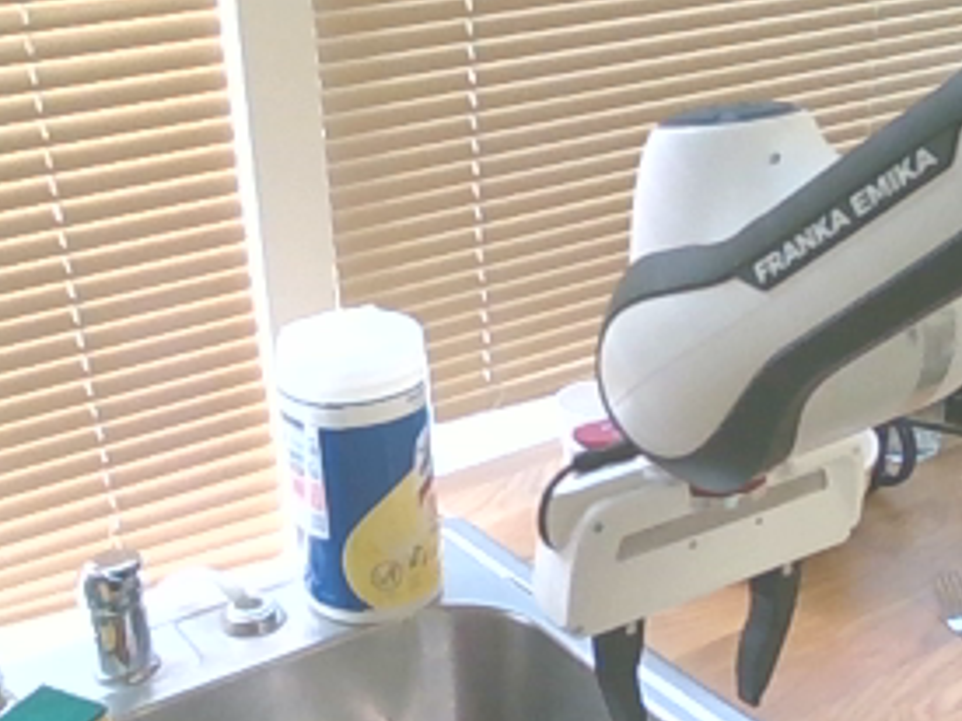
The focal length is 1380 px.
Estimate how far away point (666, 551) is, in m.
0.708
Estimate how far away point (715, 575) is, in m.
0.732
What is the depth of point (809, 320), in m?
0.491
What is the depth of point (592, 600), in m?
0.694
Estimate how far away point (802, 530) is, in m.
0.753
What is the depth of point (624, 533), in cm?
69.3
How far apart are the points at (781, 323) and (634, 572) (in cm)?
23.3
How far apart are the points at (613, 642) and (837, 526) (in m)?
0.146
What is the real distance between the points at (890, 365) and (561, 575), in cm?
20.3
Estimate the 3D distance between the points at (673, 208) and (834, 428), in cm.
13.7
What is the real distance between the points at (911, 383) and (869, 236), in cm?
12.8
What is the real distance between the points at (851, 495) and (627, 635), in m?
0.151
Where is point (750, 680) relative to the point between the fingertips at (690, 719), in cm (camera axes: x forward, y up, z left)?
1.0, 2.0, -3.7
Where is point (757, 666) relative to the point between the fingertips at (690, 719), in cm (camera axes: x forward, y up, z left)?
0.1, 3.0, -3.8
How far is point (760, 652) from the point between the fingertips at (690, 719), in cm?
5.5
